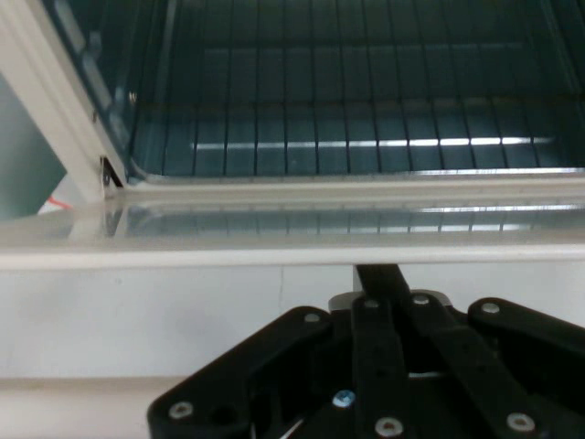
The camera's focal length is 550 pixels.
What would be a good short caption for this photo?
Black gripper at a pale appliance with a rack
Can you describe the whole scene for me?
A black gripper with visible metal screws reaches up from the bottom of the view toward a white or cream frame. Beyond the frame is a dark, bluish-green interior with a rack of thin parallel bars, and light glints off the shiny surfaces. A plain pale surface fills the area behind the gripper.
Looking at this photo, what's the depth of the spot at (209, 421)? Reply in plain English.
From the lens, the spot at (209, 421) is about 10.3 centimeters away.
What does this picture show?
A black robotic gripper is held in front of a pale appliance-like box with a dark interior and a wire rack.
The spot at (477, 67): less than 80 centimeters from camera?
Yes
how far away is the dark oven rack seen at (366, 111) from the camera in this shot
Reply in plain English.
The distance from the camera to the dark oven rack seen at (366, 111) is 48.3 centimeters.
